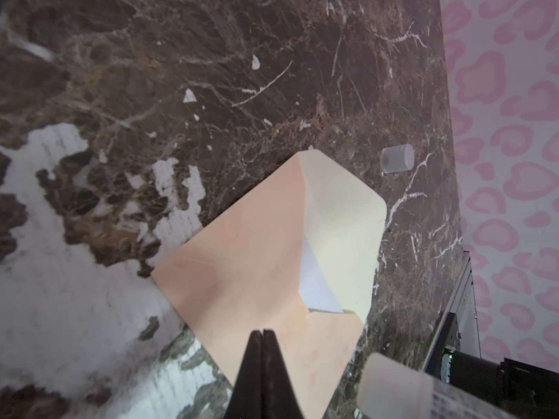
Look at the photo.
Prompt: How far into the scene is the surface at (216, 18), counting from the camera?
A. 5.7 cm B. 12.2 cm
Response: B. 12.2 cm

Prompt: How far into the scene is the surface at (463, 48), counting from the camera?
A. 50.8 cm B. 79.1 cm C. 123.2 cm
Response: A. 50.8 cm

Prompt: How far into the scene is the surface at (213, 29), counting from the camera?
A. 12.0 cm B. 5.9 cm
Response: A. 12.0 cm

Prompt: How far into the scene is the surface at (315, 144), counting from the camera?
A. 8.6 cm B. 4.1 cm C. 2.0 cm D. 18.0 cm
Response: D. 18.0 cm

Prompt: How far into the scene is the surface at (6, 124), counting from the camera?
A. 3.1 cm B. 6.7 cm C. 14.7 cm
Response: B. 6.7 cm

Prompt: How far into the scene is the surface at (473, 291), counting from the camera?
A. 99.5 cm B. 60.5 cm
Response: B. 60.5 cm

